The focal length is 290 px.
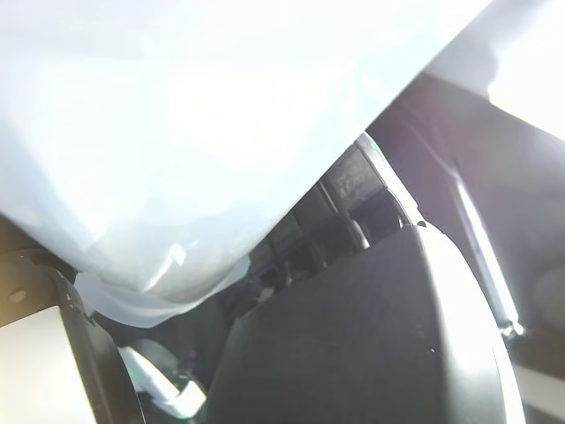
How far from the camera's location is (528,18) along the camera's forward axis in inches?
12.23

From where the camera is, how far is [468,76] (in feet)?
1.28

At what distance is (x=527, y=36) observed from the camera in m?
0.33

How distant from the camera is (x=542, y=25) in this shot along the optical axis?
1.023 ft

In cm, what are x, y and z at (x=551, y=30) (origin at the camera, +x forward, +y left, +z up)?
(31.2, -27.6, 21.7)

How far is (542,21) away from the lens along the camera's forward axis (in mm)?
308

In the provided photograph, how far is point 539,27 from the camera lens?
1.030ft

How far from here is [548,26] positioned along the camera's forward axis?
310mm

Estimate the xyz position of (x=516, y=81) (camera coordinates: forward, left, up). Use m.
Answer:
(0.371, -0.277, 0.187)

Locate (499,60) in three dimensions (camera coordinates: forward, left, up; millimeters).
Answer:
(359, -247, 207)

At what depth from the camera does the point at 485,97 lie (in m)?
0.40

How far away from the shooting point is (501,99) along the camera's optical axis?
39.7 cm
